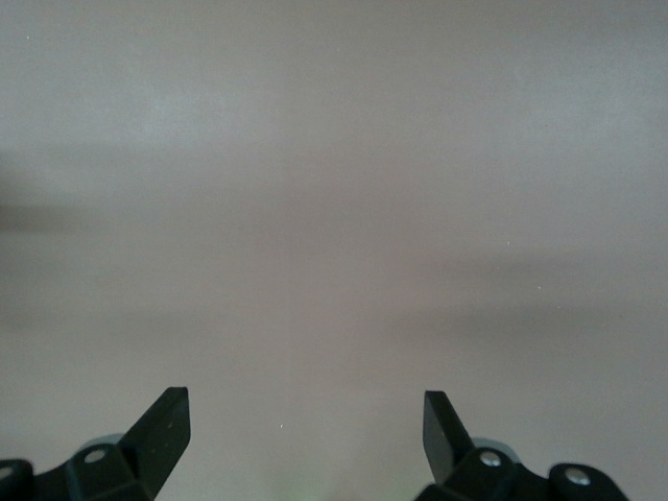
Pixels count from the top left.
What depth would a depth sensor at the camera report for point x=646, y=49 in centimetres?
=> The estimated depth of point x=646, y=49 from the camera is 49.8cm.
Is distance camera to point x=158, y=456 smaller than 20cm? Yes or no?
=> Yes
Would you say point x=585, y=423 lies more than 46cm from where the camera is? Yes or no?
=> Yes
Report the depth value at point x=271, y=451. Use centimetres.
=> Point x=271, y=451 has a depth from the camera of 61.7cm.
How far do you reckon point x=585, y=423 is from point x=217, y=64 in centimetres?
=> The actual distance between point x=585, y=423 and point x=217, y=64 is close to 72.3cm.
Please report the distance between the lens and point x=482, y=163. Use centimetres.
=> Point x=482, y=163 appears at a camera distance of 52.8cm.
